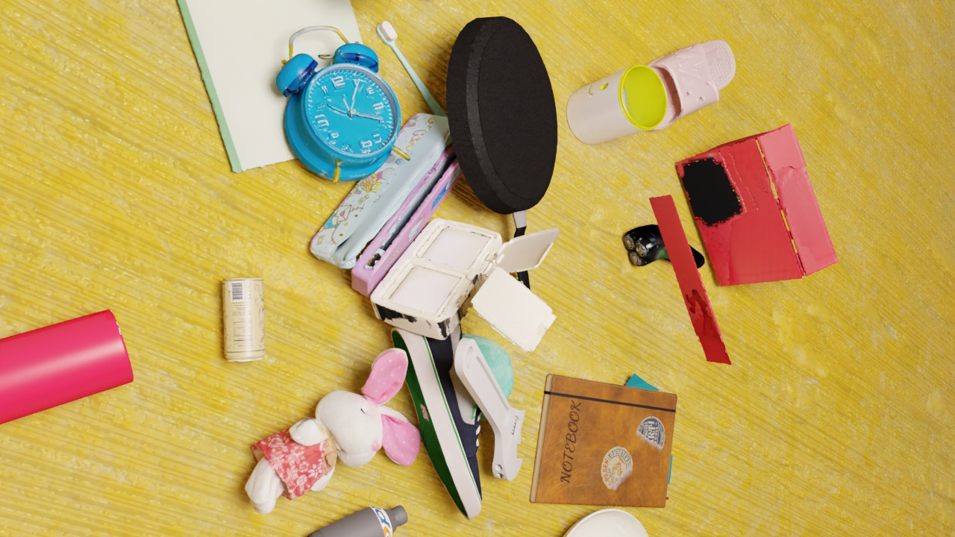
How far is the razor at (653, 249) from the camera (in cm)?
98.4
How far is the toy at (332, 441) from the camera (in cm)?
69.0
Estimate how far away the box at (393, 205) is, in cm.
74.4
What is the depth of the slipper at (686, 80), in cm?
101.2
